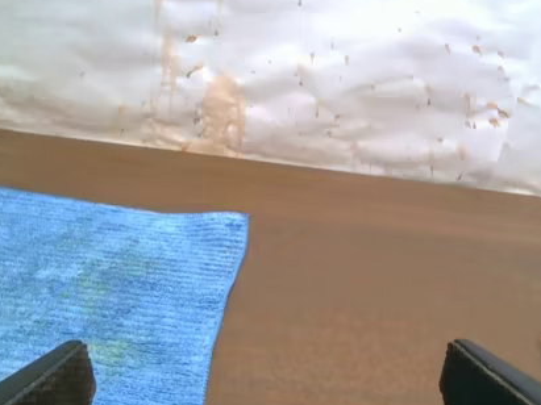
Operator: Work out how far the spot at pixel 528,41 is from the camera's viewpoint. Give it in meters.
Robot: 0.537 meters
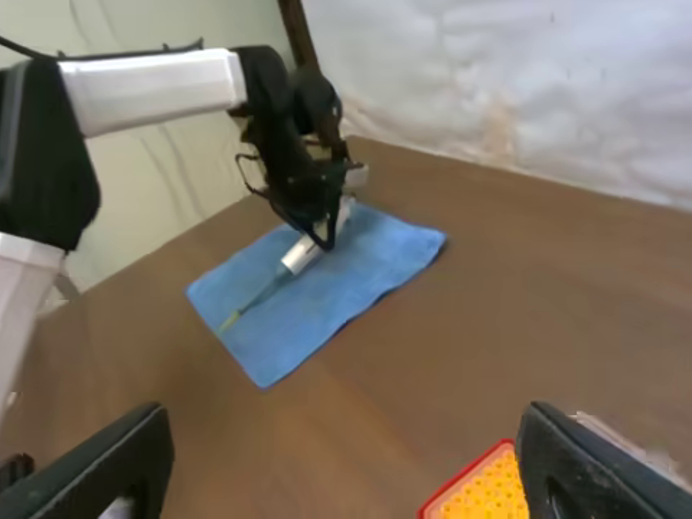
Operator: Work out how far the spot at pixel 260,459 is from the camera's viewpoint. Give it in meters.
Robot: 0.453 meters
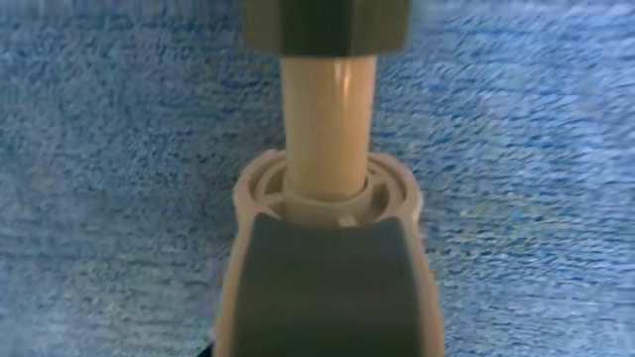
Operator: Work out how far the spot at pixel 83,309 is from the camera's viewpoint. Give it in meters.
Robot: 0.143 meters
